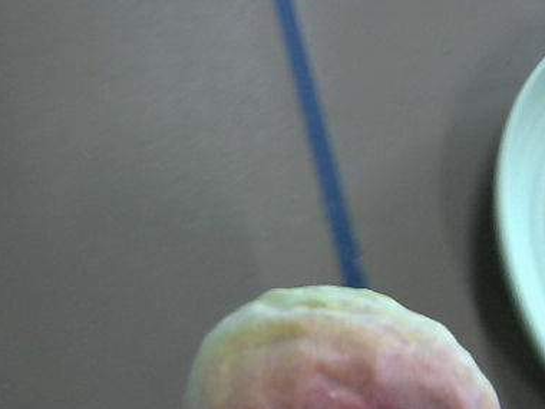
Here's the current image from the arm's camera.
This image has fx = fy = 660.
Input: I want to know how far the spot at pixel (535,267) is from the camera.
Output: Approximately 290 mm
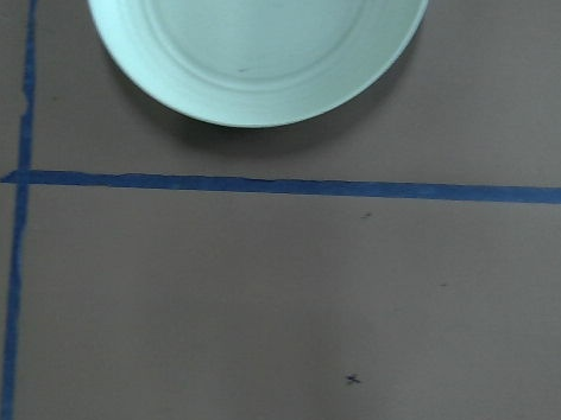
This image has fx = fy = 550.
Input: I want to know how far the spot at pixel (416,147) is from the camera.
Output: Approximately 367 mm
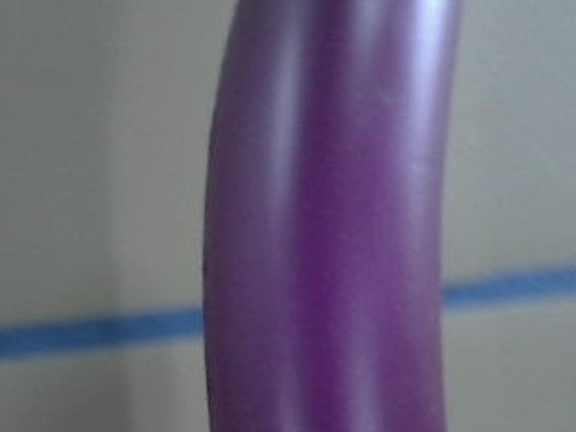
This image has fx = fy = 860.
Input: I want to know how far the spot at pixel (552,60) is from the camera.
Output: Approximately 341 mm
